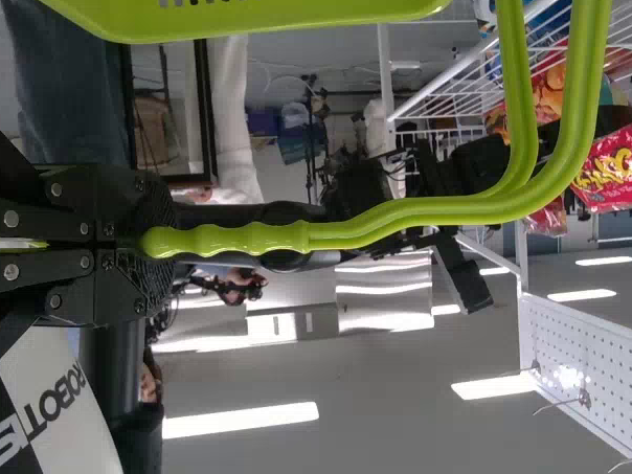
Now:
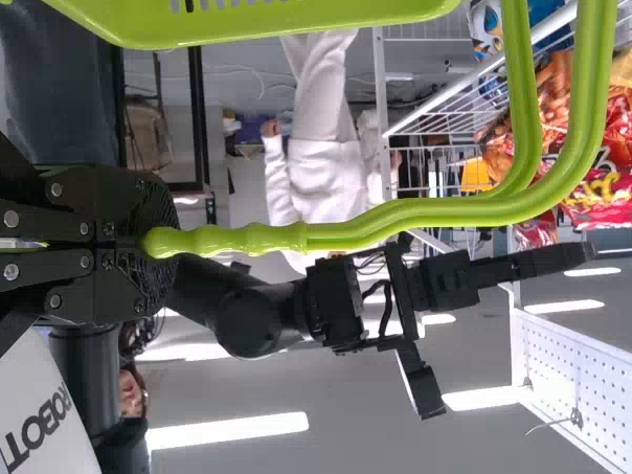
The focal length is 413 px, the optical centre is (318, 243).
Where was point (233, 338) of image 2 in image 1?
moved
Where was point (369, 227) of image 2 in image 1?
moved
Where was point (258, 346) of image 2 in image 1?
moved
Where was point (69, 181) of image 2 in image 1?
on the gripper
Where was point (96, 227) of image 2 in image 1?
on the gripper
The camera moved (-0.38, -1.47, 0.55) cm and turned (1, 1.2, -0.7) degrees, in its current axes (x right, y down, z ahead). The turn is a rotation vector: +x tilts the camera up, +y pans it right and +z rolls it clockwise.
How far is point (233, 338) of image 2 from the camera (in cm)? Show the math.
Same point in image 1: it moved, so can't triangulate
Estimated depth ≈ 40.0 cm
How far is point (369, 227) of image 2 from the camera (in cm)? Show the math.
Same point in image 1: it moved, so can't triangulate
Estimated depth ≈ 16.1 cm
